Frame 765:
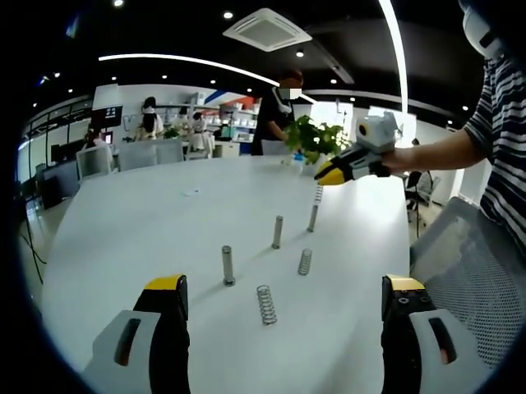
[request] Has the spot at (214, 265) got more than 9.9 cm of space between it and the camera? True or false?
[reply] True
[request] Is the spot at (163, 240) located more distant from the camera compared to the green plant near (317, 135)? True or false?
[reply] False
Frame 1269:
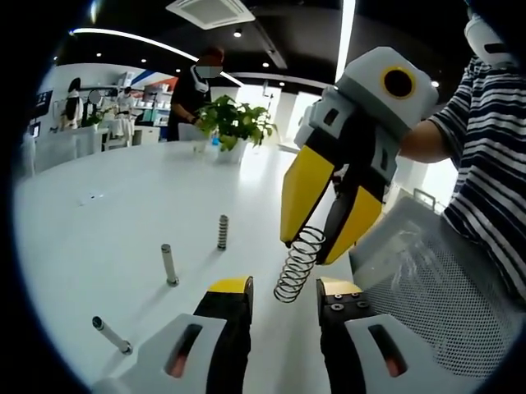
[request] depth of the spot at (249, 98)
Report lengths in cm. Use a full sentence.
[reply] The distance between the lens and the spot at (249, 98) is 429.0 cm.
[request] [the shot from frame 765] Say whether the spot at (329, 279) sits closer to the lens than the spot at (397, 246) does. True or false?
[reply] True
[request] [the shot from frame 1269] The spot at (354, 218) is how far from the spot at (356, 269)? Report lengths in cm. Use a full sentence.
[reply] The 3D distance between the spot at (356, 269) and the spot at (354, 218) comes to 28.9 cm.
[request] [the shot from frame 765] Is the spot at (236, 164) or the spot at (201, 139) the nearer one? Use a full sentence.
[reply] In the comparison between the spot at (236, 164) and the spot at (201, 139), the closer to the camera is the spot at (236, 164).
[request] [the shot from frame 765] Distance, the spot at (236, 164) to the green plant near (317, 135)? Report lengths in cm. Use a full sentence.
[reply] The distance of the spot at (236, 164) from the green plant near (317, 135) is about 51.5 cm.
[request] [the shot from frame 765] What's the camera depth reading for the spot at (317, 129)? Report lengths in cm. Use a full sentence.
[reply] The camera sees the spot at (317, 129) at a depth of 82.5 cm.
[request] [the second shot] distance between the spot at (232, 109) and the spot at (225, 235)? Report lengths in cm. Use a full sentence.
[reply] Between the spot at (232, 109) and the spot at (225, 235), the distance is 65.7 cm.
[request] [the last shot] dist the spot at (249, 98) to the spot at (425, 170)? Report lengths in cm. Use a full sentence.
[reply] Measured in 3D, the distance from the spot at (249, 98) to the spot at (425, 170) is 485.9 cm.
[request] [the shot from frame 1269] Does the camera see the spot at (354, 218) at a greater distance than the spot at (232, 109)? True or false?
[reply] False
